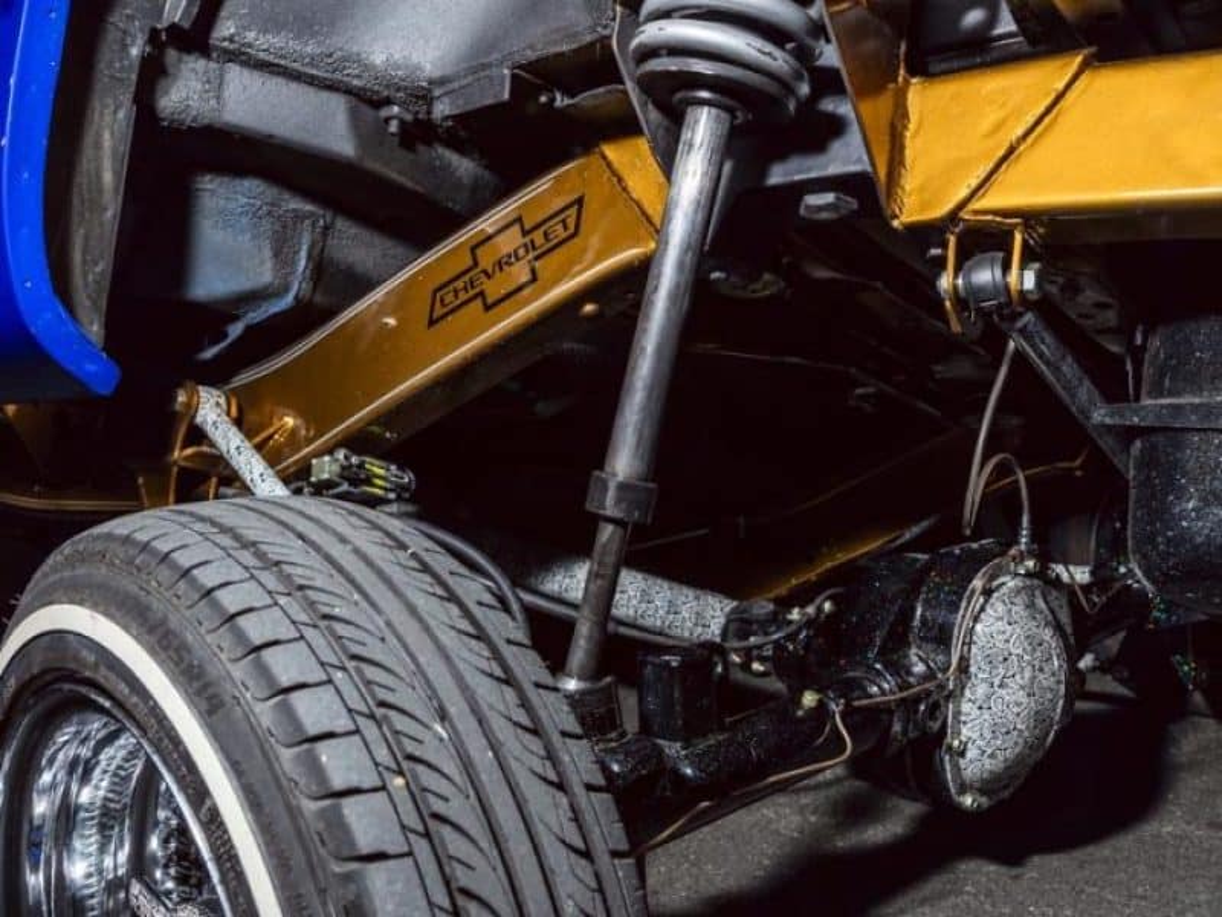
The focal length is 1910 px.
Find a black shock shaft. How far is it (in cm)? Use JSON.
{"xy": [648, 372], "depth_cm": 166.3}
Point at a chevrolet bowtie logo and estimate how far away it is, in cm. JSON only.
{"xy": [507, 262], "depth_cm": 198.5}
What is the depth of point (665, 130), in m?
1.761
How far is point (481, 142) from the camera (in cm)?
211.8
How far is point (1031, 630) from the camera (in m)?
2.020
